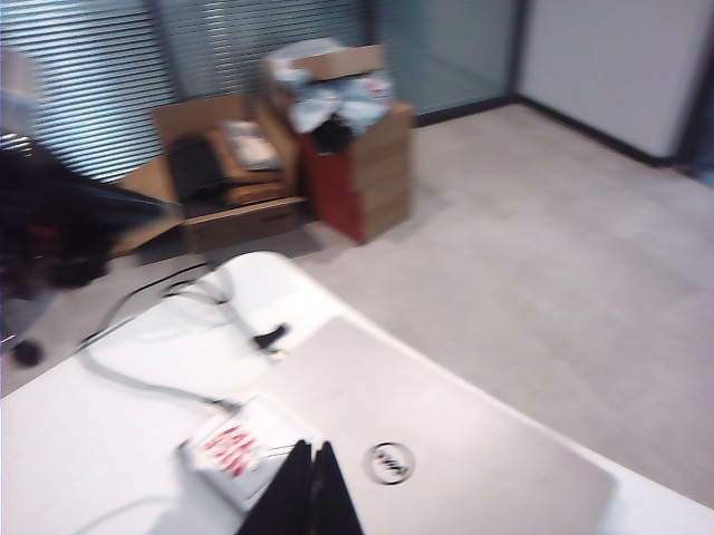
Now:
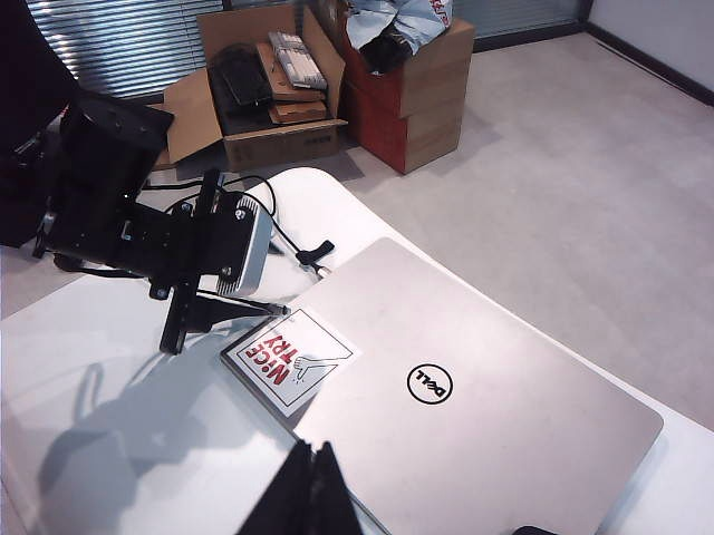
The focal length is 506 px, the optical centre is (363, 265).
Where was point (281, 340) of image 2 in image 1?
[239, 430]
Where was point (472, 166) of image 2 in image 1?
[427, 232]
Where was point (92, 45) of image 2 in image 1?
[50, 140]
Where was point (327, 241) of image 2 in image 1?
[283, 323]
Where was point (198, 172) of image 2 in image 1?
[160, 255]
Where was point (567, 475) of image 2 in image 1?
out of view
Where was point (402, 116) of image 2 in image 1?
[355, 190]
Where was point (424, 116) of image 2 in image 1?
[377, 189]
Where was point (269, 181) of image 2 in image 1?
[224, 267]
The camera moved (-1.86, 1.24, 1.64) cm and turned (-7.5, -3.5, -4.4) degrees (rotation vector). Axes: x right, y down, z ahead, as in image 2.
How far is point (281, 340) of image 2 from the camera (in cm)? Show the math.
Match in image 1: (239, 430)
Lens distortion: small
Without the rotation = (239, 430) rotated by (7.5, 3.5, 4.4) degrees = (265, 349)
Shift in x = 265 - 281 = -16 px
Pixels from centre = 265 - 363 = -98 px
Depth = (focal length × move right - pixels from centre × move ahead) / shift = (506 × (-1.86) - (-98) × 1.64) / (-16) = (-941.16 - (-160.72)) / (-16) = -780.44 / (-16) = 48.8 cm
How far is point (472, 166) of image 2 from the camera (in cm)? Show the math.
Match in image 1: (427, 232)
Lens distortion: small
Without the rotation = (427, 232) rotated by (7.5, 3.5, 4.4) degrees = (465, 170)
Shift in x = 465 - 472 = -7 px, too small to triangulate
Estimated depth ≈ 188.2 cm
